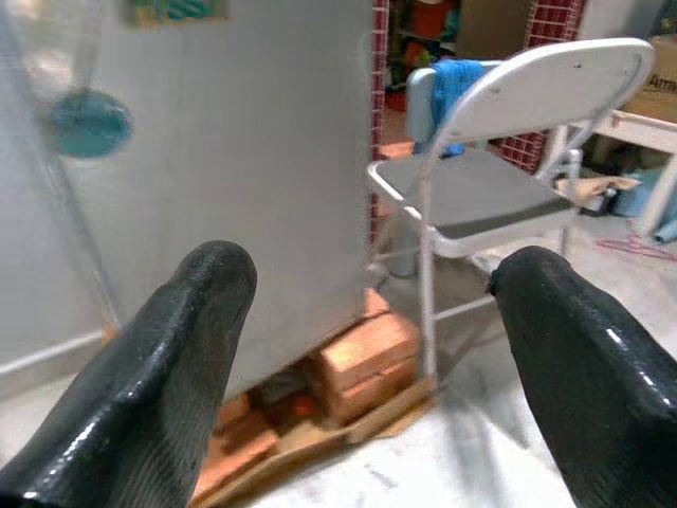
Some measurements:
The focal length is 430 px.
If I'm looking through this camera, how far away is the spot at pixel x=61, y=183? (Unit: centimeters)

44.9 cm.

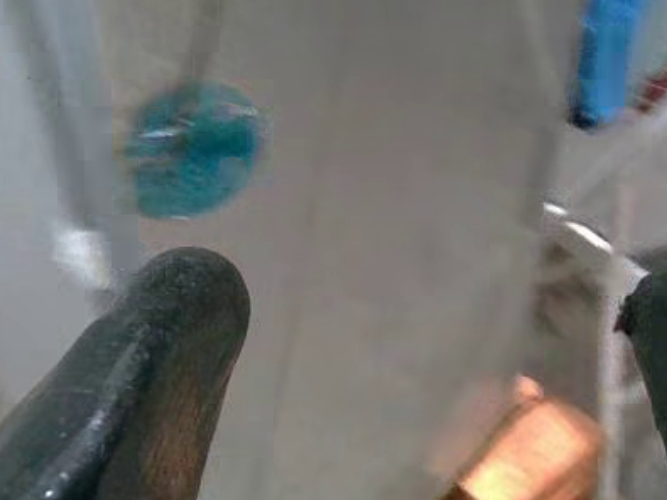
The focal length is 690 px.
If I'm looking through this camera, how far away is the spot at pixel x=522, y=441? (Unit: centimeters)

84.7 cm.

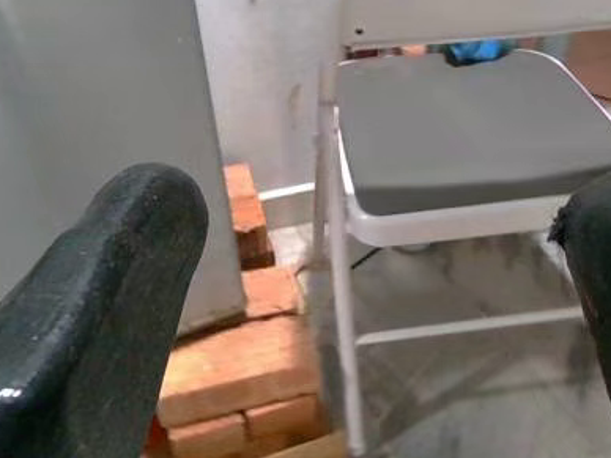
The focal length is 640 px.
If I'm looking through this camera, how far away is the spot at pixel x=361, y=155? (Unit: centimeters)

75.6 cm.

